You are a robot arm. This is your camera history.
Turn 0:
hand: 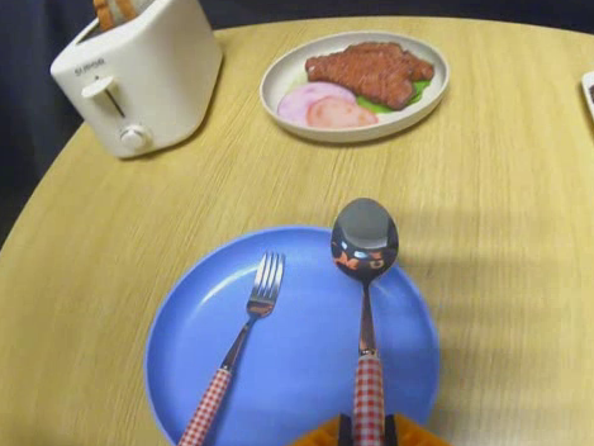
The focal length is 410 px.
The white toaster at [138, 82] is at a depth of 367 millimetres.
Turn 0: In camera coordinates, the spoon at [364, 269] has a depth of 237 millimetres.
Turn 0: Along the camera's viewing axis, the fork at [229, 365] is 251 millimetres out.
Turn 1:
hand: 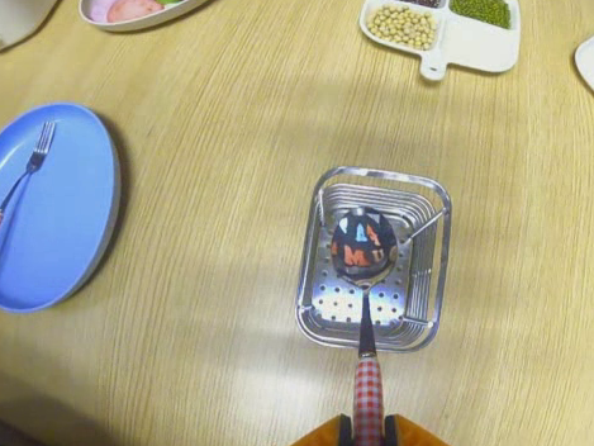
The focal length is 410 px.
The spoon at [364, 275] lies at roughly 268 millimetres from the camera.
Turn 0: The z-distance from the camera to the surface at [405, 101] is 392 millimetres.
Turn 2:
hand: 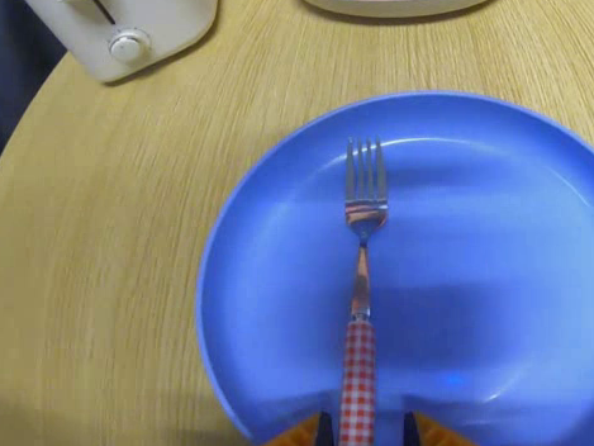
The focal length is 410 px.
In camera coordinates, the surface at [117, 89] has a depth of 341 millimetres.
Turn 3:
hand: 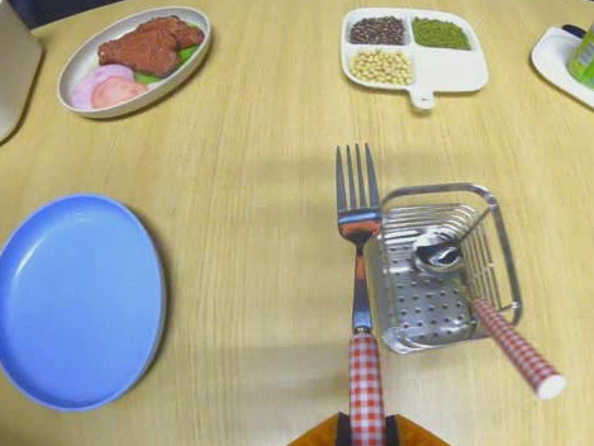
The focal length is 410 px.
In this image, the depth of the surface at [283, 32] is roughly 458 millimetres.
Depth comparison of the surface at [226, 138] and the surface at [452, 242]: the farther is the surface at [226, 138].
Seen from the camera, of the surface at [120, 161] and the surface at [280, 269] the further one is the surface at [120, 161].
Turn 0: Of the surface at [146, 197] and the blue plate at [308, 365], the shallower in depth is the blue plate at [308, 365].
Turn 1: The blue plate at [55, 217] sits 333 millimetres from the camera.
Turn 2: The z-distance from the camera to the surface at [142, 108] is 311 millimetres.
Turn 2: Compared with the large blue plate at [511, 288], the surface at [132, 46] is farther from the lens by 127 millimetres.
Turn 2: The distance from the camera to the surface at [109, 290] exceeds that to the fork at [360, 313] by 82 millimetres.
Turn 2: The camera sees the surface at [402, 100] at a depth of 196 millimetres.
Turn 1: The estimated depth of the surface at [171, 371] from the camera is 297 millimetres.
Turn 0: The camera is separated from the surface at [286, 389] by 256 millimetres.
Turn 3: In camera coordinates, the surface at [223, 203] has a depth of 356 millimetres.
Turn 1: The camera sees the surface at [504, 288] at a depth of 284 millimetres.
